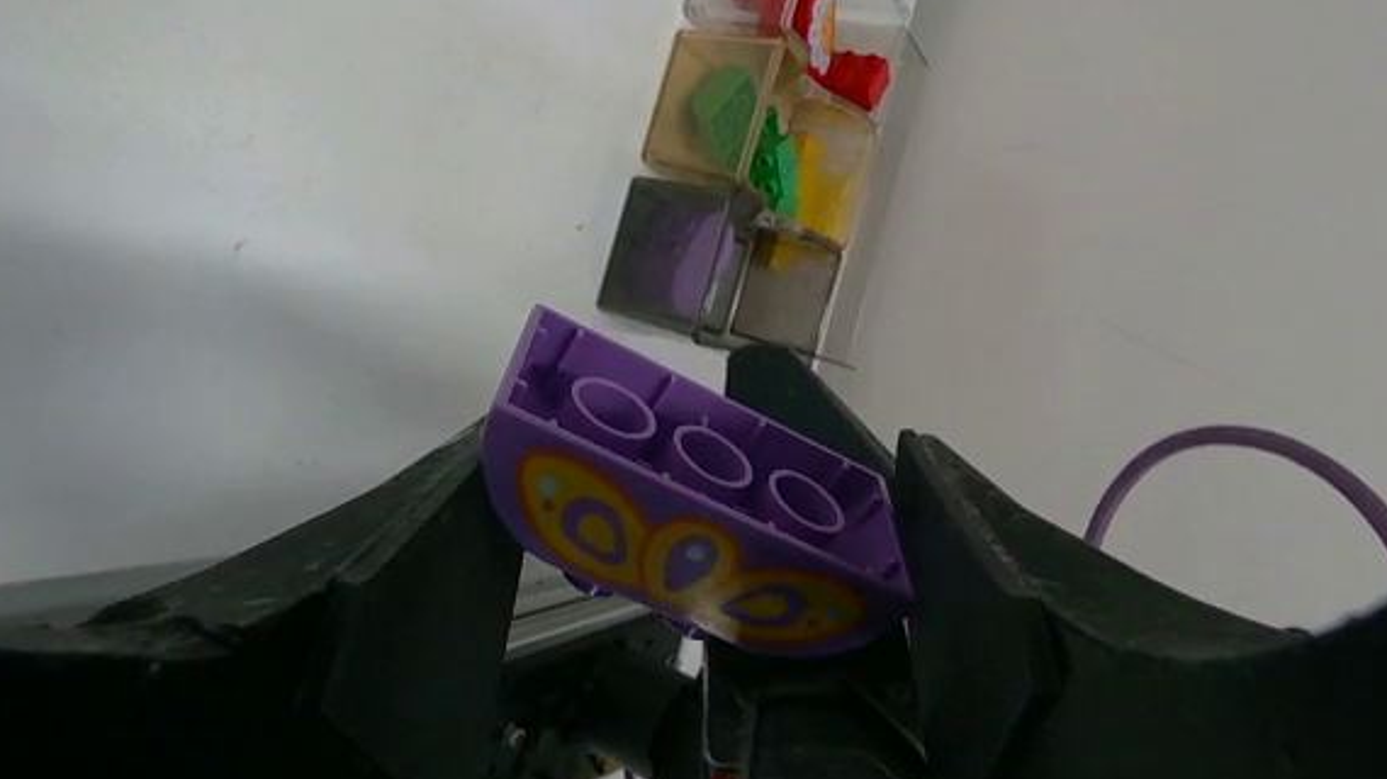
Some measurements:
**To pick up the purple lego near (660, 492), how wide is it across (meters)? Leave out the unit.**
0.033

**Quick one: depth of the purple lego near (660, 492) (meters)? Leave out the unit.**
0.121

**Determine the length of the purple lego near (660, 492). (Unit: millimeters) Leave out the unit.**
61

